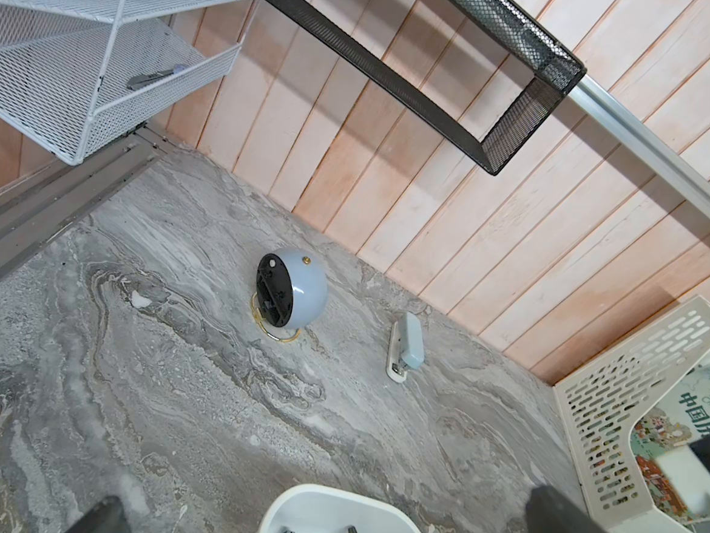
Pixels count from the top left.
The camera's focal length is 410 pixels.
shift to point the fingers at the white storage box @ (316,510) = 1 cm left; 22 cm down
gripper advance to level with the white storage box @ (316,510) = 15 cm
